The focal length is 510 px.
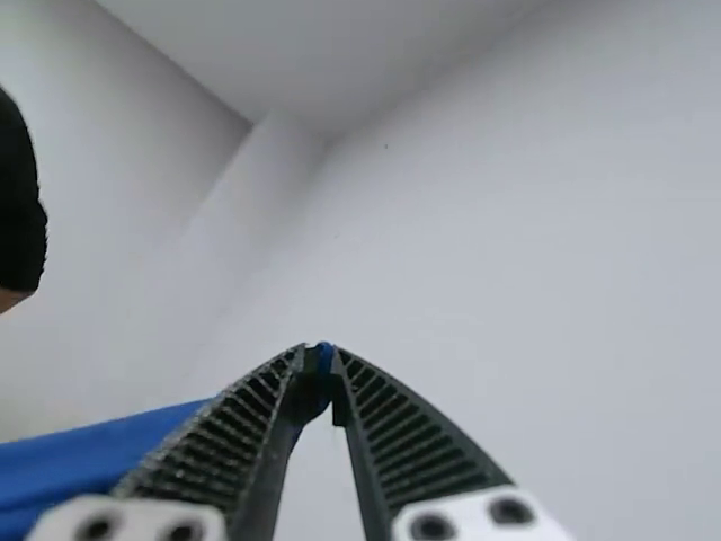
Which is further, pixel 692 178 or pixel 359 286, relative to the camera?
pixel 359 286

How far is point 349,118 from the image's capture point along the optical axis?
1.096m

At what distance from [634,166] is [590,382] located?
18.7 centimetres

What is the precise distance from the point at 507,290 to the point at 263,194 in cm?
83.5

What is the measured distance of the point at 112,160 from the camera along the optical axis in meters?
1.195

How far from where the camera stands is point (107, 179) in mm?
1194

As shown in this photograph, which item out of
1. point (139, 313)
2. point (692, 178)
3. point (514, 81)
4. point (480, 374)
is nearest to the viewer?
point (692, 178)

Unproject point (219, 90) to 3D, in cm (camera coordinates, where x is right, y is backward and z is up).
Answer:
(-31.8, -121.2, 41.0)

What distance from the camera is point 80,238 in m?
1.181

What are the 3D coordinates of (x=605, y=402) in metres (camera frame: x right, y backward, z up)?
(0.162, -0.330, -0.089)

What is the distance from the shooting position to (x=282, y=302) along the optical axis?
2.946 feet

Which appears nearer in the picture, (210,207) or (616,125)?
(616,125)

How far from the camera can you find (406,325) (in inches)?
21.92

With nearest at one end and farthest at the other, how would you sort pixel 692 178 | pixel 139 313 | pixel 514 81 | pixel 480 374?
pixel 692 178 < pixel 480 374 < pixel 514 81 < pixel 139 313

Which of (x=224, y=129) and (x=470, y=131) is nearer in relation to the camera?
(x=470, y=131)

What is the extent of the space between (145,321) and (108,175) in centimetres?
36.1

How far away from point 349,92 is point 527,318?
0.727 m

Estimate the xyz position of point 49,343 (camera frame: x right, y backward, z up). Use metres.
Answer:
(-0.703, -1.184, -0.182)

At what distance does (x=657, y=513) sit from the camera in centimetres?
27.2

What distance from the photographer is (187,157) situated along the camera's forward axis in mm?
1257

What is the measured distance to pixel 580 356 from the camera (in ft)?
1.192

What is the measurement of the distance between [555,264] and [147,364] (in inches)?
37.26

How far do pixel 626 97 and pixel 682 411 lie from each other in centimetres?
30.4
